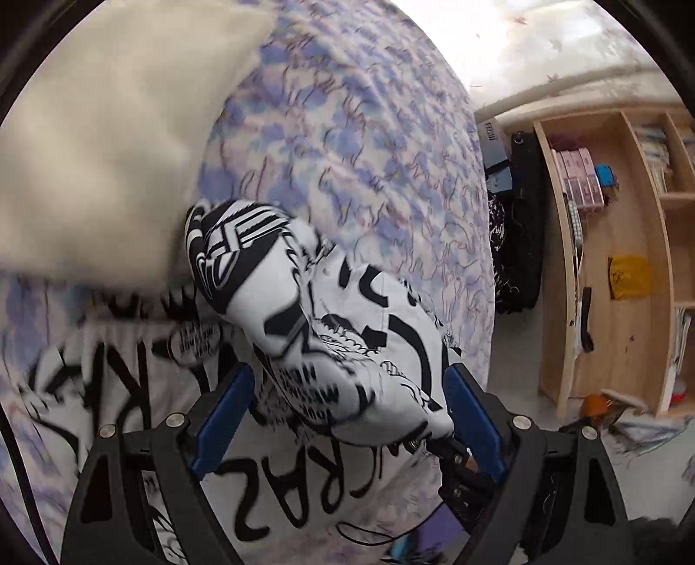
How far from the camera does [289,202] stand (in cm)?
26.6

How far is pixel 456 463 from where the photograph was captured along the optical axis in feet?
0.488

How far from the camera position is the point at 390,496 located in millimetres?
366

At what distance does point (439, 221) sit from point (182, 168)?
0.434m

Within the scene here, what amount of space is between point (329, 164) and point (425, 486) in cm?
59.2

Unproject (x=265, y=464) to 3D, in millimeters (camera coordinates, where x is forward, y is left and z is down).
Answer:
(230, 83, 178)

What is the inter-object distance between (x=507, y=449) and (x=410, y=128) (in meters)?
0.501

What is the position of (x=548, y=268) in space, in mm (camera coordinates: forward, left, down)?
(926, -889, -111)

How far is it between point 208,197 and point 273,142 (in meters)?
0.096

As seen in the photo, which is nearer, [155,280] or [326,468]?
[155,280]

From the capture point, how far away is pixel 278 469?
0.239m

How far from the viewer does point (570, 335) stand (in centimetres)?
71.0

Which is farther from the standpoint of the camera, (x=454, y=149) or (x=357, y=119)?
(x=454, y=149)

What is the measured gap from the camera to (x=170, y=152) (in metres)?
0.125

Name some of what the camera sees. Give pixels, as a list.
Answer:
- folded cream cloth (108, 130)
- wooden bookshelf (608, 260)

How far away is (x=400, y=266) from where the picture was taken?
0.388 m

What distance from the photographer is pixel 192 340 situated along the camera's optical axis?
0.195 metres

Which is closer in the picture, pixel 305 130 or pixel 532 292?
pixel 305 130
